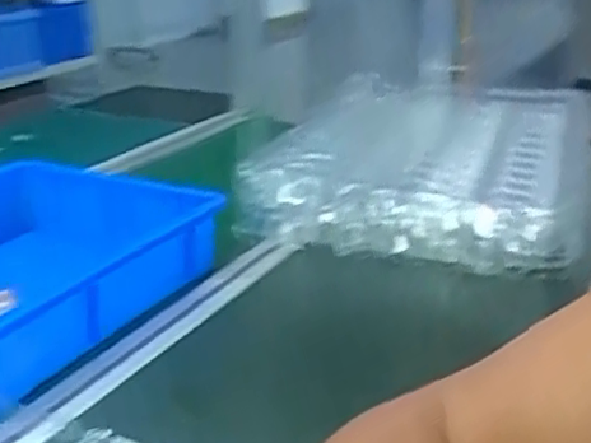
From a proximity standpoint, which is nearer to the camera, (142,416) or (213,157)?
(142,416)

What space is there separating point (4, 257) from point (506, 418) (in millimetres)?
697

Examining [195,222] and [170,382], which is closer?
[170,382]

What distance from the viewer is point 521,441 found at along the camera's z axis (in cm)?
33.4

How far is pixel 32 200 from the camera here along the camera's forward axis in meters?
0.944

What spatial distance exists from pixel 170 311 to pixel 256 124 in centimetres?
77.8

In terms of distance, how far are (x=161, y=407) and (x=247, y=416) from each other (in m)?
0.095

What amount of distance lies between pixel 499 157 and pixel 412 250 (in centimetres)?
26.0

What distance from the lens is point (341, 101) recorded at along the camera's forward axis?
4.028 ft

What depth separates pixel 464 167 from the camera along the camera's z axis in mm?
1067

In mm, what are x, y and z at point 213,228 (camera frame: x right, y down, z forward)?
(-83, 7, 834)

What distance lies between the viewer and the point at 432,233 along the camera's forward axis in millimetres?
845

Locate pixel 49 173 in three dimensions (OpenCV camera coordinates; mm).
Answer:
(-283, -55, 946)

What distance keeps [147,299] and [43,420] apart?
7.74 inches

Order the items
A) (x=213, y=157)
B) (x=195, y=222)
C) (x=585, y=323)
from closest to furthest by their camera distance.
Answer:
(x=585, y=323) → (x=195, y=222) → (x=213, y=157)

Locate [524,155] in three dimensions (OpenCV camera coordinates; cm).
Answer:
(31.3, -9.0, 115.1)

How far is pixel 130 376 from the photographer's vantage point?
0.654 metres

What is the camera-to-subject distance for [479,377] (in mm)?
390

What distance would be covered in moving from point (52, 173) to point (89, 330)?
0.981 feet

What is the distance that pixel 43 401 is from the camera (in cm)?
61.3

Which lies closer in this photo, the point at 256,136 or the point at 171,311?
the point at 171,311

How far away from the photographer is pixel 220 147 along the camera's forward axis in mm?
1411

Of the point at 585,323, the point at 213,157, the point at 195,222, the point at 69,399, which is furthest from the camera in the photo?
the point at 213,157
